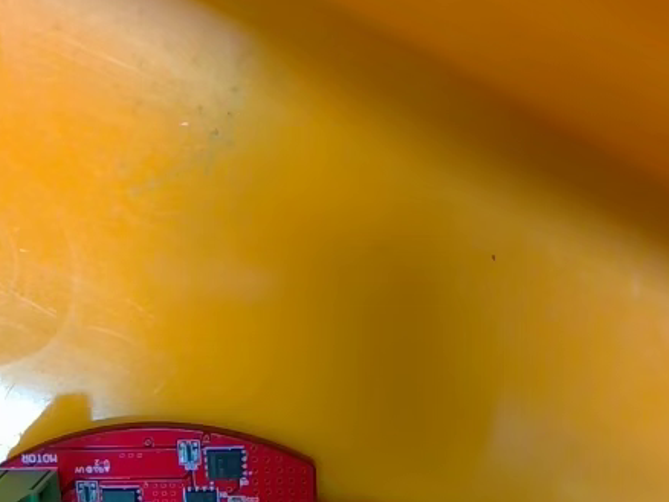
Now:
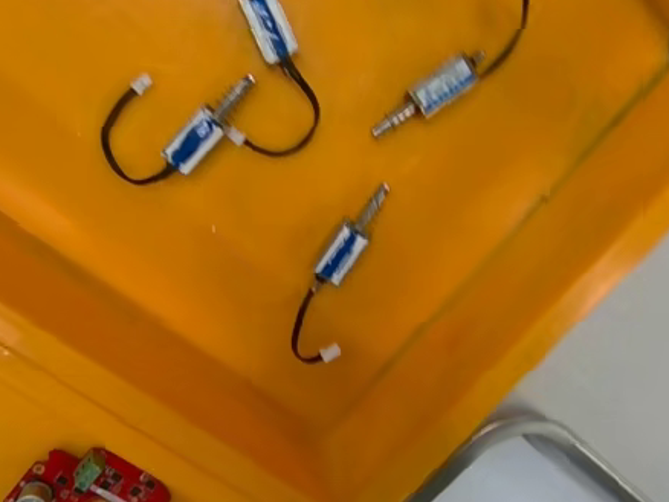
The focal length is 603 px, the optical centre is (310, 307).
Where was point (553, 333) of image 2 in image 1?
out of view
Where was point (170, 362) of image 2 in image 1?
out of view
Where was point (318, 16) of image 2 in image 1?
out of view
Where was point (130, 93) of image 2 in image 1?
out of view
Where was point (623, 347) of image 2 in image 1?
out of view
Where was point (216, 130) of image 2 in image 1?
out of view
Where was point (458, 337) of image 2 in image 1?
out of view
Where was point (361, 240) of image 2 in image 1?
out of view
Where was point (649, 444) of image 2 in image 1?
out of view
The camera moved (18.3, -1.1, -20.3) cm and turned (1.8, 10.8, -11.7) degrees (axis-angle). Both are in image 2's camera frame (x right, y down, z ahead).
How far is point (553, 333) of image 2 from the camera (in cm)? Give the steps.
In image 1: out of view, so can't triangulate
Depth by eye ≈ 25.7 cm
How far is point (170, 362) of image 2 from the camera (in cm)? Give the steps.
In image 1: out of view, so can't triangulate
Depth by eye ≈ 28.8 cm
